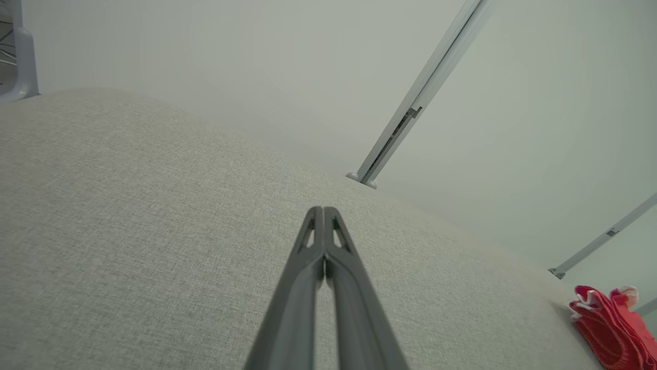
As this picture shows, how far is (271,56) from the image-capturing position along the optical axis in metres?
0.634

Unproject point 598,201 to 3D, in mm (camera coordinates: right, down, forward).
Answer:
(988, 31, 881)

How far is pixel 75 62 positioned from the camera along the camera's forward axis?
62.8 centimetres

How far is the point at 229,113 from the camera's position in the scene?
709mm

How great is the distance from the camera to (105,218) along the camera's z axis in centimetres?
17.9

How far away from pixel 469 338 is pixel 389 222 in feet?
0.554

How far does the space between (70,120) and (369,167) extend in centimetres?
69.0

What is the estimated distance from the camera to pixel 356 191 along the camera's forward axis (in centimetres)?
41.3

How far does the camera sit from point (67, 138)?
0.748 ft

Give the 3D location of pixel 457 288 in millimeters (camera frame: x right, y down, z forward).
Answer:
(163, 121, 316)

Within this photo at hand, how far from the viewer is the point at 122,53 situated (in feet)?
2.036

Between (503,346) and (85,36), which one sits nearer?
(503,346)

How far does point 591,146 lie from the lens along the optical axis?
2.517 feet

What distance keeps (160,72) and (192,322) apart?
73.2 cm

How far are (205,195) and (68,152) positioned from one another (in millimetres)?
123

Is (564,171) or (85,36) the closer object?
(85,36)

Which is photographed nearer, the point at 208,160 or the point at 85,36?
the point at 208,160

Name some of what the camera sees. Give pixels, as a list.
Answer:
- chair leg (20, 51)
